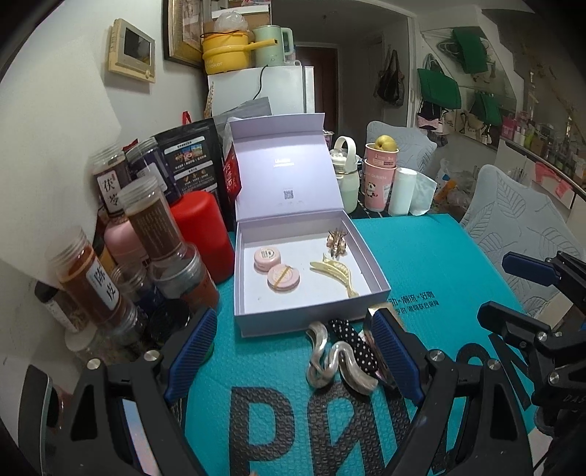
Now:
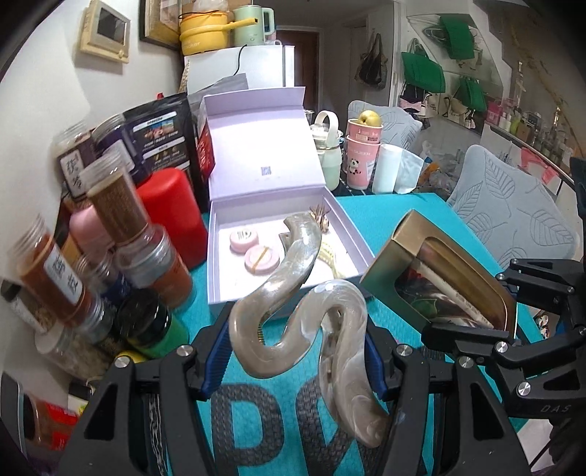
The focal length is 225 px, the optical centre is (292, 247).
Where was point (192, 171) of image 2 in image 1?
[220, 193]
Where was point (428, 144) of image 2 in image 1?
[446, 162]
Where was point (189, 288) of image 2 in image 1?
[216, 301]
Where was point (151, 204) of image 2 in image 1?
[183, 224]
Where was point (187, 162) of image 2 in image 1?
[215, 184]
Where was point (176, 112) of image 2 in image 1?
[204, 137]
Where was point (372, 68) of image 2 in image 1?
[390, 85]
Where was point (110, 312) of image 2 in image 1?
[142, 318]
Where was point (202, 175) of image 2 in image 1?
[229, 196]
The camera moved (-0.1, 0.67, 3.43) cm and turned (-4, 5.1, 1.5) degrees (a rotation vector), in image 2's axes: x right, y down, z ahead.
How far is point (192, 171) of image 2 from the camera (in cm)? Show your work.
Same point in image 1: (220, 193)
Lens distortion: too large to triangulate
Depth ~ 39.5 cm
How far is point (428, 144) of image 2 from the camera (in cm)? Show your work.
Same point in image 1: (446, 162)
Lens distortion: too large to triangulate
Depth ~ 174.8 cm
